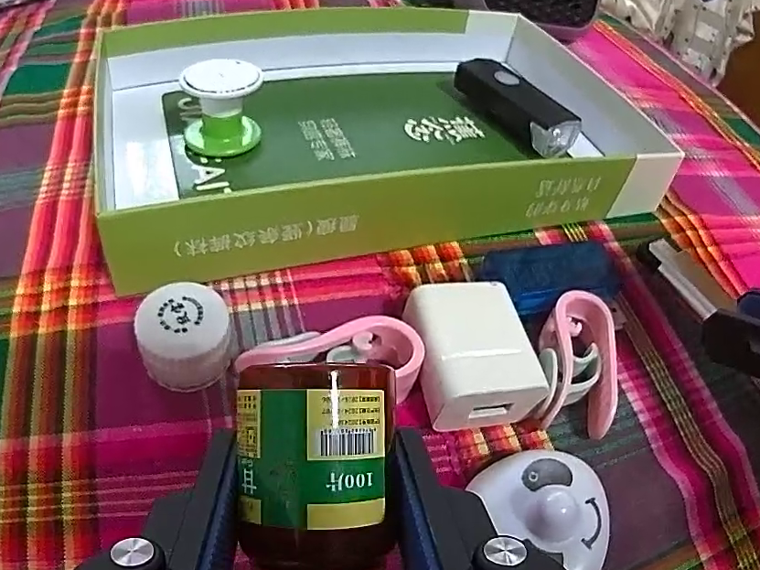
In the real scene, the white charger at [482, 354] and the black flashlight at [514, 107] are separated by 151 mm, point to point.
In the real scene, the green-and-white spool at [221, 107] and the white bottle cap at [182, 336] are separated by 107 mm, point to point.
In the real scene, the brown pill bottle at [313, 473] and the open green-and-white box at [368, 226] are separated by 106 mm, point to point.
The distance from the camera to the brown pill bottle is 93 mm.
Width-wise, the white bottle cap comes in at 26 mm.
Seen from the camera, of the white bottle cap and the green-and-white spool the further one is the green-and-white spool.
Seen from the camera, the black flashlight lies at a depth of 244 mm.
